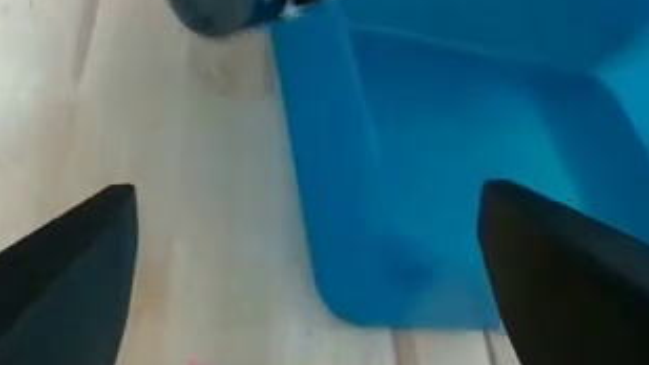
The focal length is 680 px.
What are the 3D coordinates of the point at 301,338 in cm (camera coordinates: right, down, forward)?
(-0.9, 5.5, 25.2)

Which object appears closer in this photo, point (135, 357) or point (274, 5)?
point (274, 5)

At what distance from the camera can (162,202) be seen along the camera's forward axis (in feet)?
0.840

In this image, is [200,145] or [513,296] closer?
[513,296]

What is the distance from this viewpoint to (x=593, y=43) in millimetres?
423

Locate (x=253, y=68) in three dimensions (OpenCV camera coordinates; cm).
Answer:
(-3.4, -5.4, 31.7)

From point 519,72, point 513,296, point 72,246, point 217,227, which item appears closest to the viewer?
point 72,246

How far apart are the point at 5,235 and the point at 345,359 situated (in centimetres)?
12.6

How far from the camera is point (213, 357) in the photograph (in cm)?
23.3

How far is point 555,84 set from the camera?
0.419 meters

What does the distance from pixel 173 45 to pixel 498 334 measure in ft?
0.609

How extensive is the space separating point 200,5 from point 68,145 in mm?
101

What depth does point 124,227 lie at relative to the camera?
0.094 m

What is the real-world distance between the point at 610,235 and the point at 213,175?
201 mm

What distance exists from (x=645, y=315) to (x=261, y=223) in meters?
0.205

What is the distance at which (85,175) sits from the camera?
0.811 feet

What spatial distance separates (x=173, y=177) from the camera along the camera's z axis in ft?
0.866

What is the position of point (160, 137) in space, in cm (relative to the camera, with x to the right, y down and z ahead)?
(-6.6, -1.8, 27.2)

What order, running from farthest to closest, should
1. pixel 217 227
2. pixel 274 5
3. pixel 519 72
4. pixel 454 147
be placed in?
pixel 519 72
pixel 454 147
pixel 217 227
pixel 274 5

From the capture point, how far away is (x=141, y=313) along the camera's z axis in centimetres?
22.9

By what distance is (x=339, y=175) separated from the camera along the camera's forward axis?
0.810 feet

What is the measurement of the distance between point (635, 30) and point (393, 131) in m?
0.187

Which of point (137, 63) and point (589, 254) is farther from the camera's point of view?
point (137, 63)
